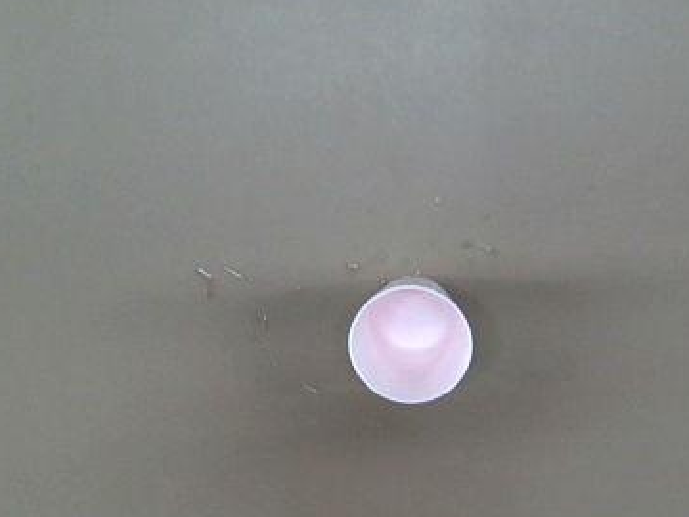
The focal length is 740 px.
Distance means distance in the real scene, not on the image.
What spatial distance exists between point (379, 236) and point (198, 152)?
0.139m

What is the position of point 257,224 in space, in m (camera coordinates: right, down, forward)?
(-0.061, -0.023, 0.537)

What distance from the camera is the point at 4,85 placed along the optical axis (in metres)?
0.538

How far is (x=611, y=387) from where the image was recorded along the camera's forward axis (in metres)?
0.531

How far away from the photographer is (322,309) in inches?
21.39

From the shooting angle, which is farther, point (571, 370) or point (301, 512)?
point (301, 512)

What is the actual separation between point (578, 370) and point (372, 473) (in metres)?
0.175

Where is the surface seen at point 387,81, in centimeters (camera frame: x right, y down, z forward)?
(3.0, -12.0, 51.1)

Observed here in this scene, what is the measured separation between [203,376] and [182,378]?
0.053ft

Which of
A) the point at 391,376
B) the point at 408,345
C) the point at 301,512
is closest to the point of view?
the point at 391,376

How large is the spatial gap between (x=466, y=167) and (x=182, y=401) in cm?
27.2

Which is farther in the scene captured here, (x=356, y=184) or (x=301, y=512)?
(x=301, y=512)

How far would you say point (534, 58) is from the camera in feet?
1.636

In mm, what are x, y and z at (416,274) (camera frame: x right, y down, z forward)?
(52, 12, 532)

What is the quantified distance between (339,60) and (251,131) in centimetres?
7.8

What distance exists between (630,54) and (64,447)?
504 millimetres

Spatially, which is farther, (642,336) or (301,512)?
(301,512)

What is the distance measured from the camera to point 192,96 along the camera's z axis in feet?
1.728

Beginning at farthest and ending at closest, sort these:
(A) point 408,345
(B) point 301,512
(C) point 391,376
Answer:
(B) point 301,512 → (A) point 408,345 → (C) point 391,376

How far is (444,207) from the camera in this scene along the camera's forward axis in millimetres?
522

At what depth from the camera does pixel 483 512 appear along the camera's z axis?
55.7 centimetres

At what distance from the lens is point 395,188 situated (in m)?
0.523

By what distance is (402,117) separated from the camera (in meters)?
0.515
